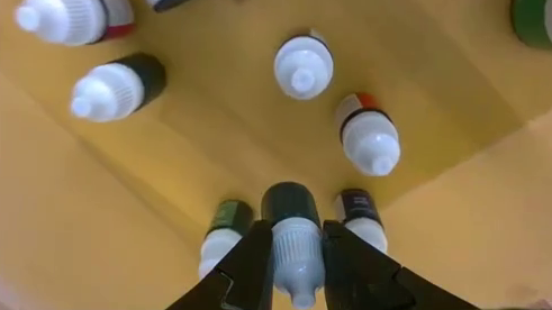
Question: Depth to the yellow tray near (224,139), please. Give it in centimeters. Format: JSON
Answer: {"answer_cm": 15.9}

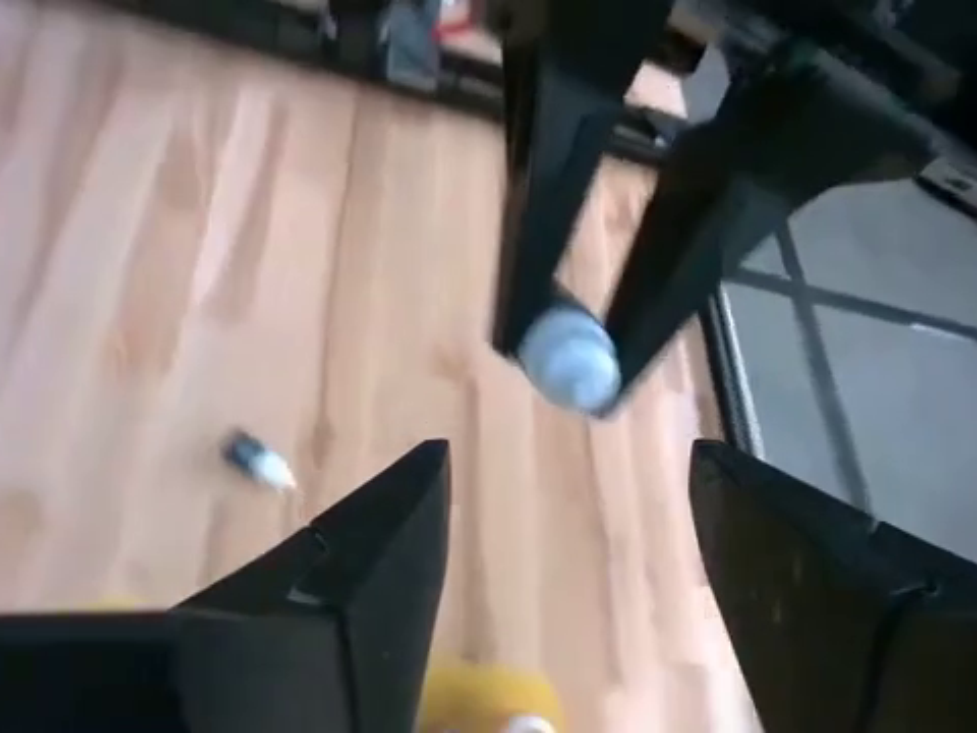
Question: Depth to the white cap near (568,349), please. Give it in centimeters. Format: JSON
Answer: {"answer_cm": 12.8}

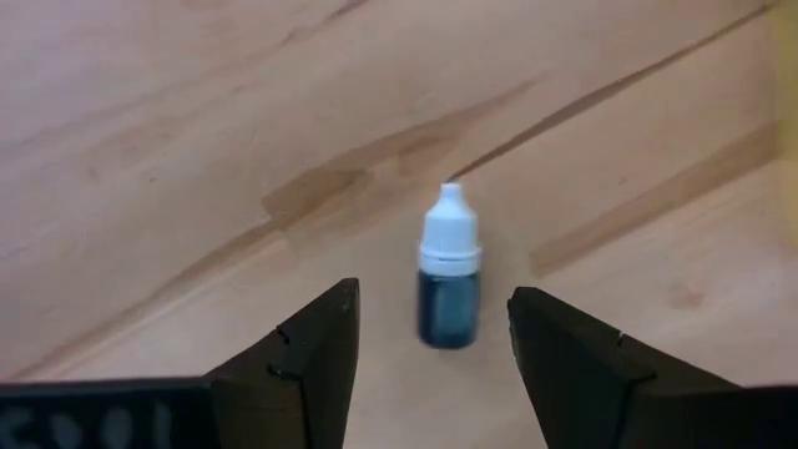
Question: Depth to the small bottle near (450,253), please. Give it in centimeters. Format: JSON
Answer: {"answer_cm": 11.4}

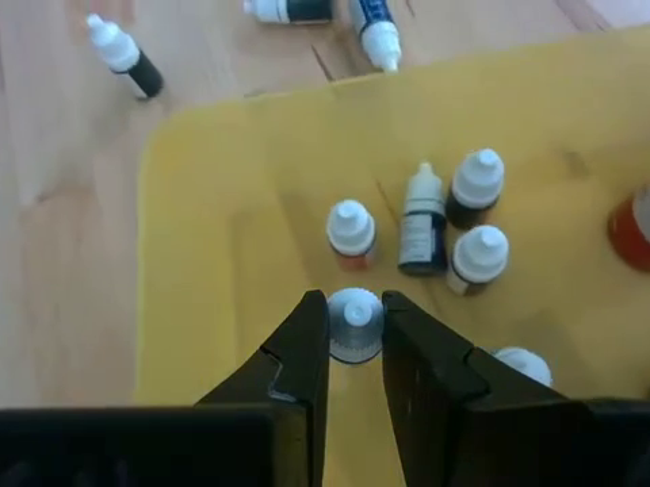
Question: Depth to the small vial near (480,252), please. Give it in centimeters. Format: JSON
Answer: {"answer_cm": 14.6}

